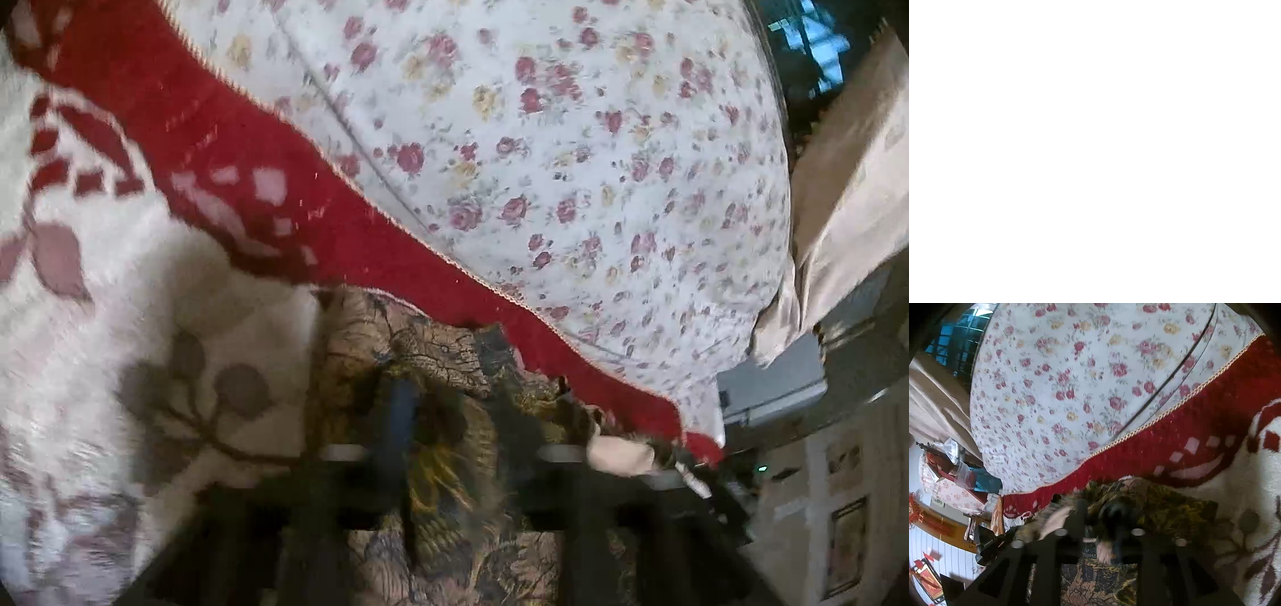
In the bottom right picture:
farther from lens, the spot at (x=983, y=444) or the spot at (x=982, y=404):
spot at (x=983, y=444)
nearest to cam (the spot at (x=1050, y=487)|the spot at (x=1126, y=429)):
spot at (x=1126, y=429)
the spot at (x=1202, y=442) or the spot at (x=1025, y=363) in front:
spot at (x=1202, y=442)
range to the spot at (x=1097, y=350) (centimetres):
19.2
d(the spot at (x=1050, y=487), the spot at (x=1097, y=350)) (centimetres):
43.8
